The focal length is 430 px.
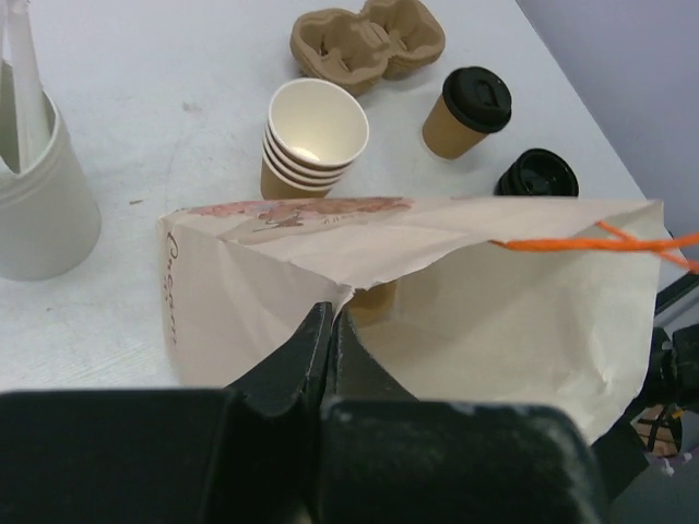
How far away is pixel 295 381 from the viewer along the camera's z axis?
0.082 m

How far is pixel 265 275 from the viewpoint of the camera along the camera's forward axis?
0.187m

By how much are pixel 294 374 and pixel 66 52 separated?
1.715ft

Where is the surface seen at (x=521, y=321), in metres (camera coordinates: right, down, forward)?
(0.118, 0.037, 0.290)

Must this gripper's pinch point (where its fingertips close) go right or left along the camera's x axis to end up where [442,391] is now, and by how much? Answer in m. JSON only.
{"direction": "right", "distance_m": 0.066}

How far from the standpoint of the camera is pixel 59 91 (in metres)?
0.431

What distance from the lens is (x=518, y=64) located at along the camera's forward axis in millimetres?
689

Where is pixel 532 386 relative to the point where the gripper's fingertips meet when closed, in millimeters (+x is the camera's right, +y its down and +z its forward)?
(118, 56, 111)

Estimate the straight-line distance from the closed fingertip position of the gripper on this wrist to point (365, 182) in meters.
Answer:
0.384

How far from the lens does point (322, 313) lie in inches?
5.20

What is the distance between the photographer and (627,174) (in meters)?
0.682

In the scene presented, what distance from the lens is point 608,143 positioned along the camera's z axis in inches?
27.36

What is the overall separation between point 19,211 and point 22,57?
0.302ft

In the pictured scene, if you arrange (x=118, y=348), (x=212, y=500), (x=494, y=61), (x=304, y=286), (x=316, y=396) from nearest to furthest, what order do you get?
(x=212, y=500) < (x=316, y=396) < (x=304, y=286) < (x=118, y=348) < (x=494, y=61)

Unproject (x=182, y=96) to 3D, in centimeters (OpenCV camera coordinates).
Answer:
(-18.3, -19.0, 47.5)

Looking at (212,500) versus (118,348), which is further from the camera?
(118,348)

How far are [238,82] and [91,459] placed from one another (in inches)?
21.25

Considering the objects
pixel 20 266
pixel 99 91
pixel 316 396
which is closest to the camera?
pixel 316 396

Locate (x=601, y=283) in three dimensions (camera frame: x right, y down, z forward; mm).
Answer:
(155, 10, 259)

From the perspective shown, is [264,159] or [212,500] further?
[264,159]

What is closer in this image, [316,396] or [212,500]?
[212,500]

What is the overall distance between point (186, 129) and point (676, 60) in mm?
704

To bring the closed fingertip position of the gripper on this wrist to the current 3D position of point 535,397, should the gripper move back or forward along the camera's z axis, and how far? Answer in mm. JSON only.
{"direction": "forward", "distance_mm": 103}

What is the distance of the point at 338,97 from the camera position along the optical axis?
0.379 metres

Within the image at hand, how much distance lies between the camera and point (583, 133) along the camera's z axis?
682 mm

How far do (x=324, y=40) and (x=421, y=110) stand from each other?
156 mm

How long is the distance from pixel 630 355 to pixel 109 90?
52.0 centimetres
